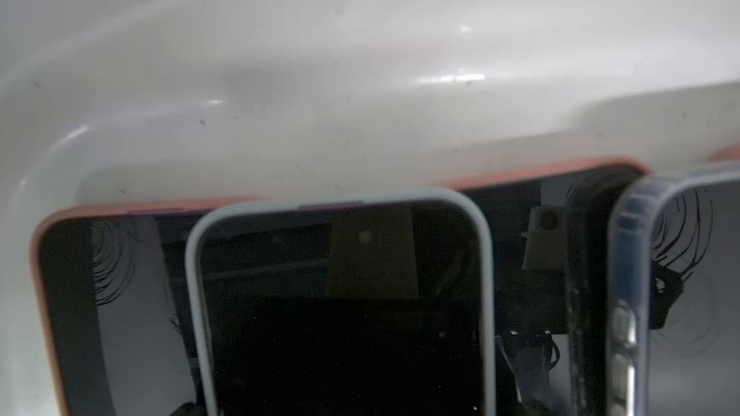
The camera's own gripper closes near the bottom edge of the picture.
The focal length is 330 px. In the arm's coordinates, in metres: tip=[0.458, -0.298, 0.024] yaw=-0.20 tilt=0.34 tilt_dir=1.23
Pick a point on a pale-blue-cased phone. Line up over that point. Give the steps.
Pale-blue-cased phone: at (345, 339)
Where the gripper would land: (358, 415)
Gap right in the image ≈ -0.005 m
Gap up in the image ≈ 0.028 m
Image right, in the arm's axes = (cos(yaw), sin(yaw)) = (cos(-0.20), sin(-0.20)) = (0.980, -0.199)
Image up, in the arm's axes = (-sin(yaw), cos(yaw)) = (0.199, 0.980)
Move = gap right × image right + gap up × image up = -0.005 × (0.980, -0.199) + 0.028 × (0.199, 0.980) = (0.001, 0.028) m
Goal = tip + move = (0.458, -0.298) + (0.001, 0.028) = (0.459, -0.270) m
Distance to move = √(0.001² + 0.028²) = 0.028 m
Lined up to begin with (within 0.02 m)? 0.028 ≥ 0.02, so no
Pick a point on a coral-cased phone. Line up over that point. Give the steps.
Coral-cased phone: at (66, 339)
Where the gripper would land: (358, 415)
Gap right in the image ≈ -0.082 m
Gap up in the image ≈ 0.023 m
Image right, in the arm's axes = (cos(yaw), sin(yaw)) = (cos(-0.20), sin(-0.20)) = (0.980, -0.199)
Image up, in the arm's axes = (-sin(yaw), cos(yaw)) = (0.199, 0.980)
Move = gap right × image right + gap up × image up = -0.082 × (0.980, -0.199) + 0.023 × (0.199, 0.980) = (-0.076, 0.039) m
Goal = tip + move = (0.458, -0.298) + (-0.076, 0.039) = (0.382, -0.259) m
Distance to move = √((-0.076)² + 0.039²) = 0.085 m
Lined up to begin with (within 0.02 m)? 0.085 ≥ 0.02, so no
